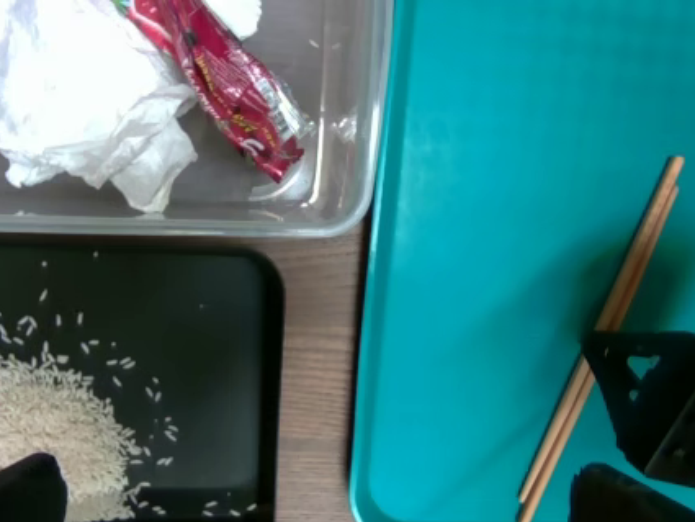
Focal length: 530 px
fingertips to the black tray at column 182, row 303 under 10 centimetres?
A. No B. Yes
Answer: A
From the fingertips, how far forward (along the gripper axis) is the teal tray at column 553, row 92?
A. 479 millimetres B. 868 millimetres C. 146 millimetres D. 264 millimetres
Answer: D
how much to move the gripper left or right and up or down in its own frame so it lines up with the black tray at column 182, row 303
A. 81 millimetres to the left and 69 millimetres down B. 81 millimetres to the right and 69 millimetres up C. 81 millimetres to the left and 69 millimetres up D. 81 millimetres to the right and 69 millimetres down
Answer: A
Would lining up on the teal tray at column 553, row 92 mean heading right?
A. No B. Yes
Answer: B
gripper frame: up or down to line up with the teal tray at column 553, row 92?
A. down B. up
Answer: B
